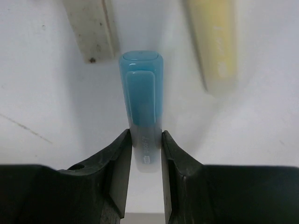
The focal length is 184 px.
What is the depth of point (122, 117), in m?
0.17
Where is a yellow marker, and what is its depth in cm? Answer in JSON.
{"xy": [212, 42], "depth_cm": 11.5}
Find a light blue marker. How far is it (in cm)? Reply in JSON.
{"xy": [141, 93], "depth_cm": 10.1}
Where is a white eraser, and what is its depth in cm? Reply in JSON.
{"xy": [91, 28], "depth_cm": 10.1}
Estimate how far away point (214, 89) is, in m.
0.15
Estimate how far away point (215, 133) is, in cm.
19.2
